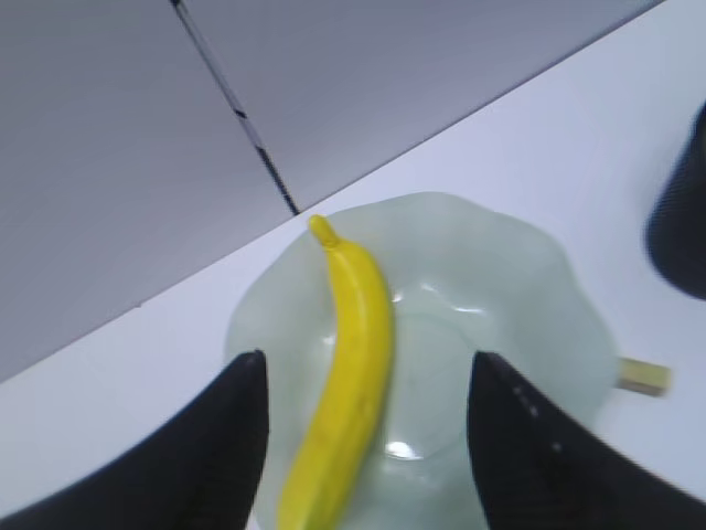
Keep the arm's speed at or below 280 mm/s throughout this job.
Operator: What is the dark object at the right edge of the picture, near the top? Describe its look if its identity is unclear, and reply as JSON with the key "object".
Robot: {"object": "black rounded object, partly out of view"}
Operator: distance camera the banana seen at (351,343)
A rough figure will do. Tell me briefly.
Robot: Roughly 327 mm.
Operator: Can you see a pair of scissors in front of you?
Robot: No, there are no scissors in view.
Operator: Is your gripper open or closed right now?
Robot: It is open.
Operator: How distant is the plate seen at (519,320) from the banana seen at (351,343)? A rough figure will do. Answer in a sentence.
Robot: My estimate is 103 mm.
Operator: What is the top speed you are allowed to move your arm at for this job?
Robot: 280 mm/s
